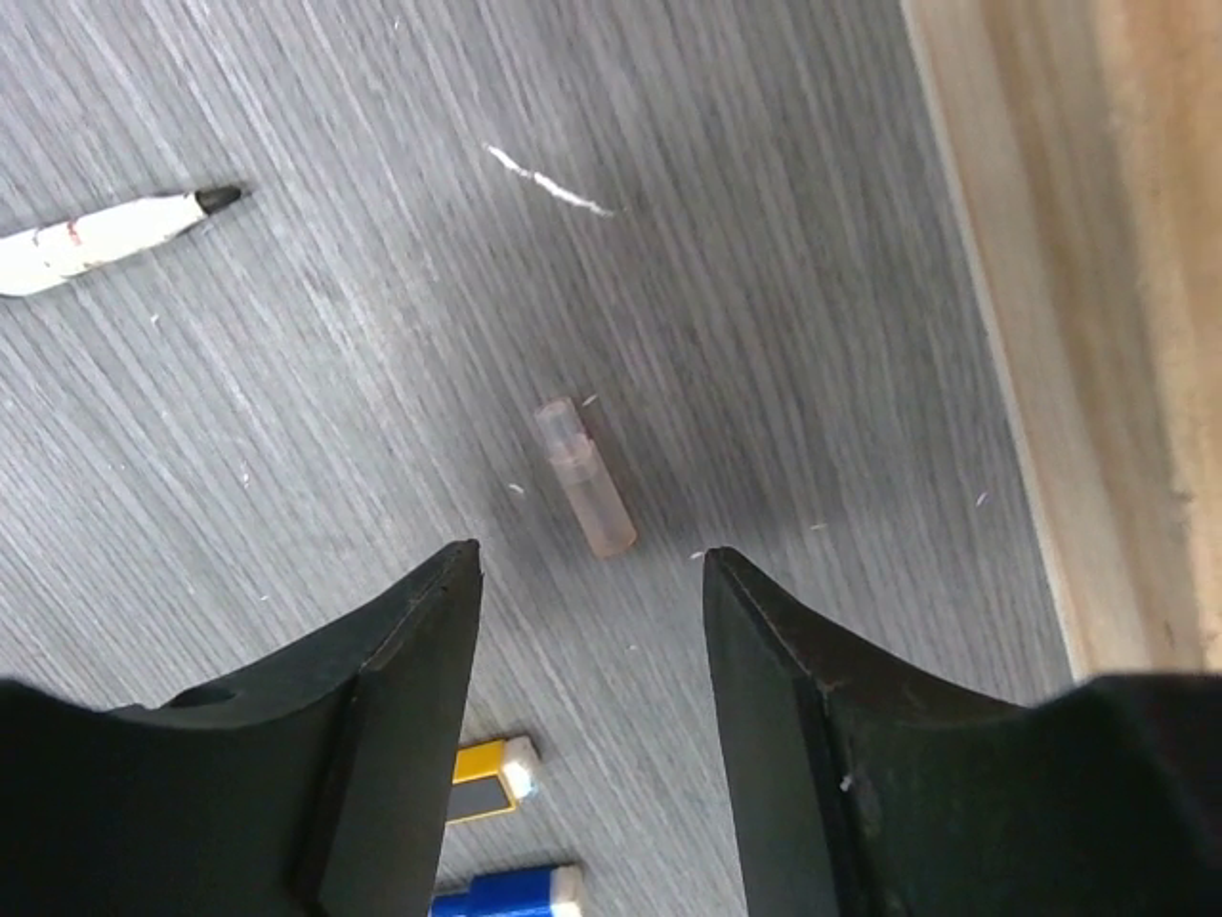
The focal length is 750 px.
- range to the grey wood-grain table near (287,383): 5.9 in
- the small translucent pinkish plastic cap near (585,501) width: 0.4 in
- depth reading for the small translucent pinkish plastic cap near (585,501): 6.3 in
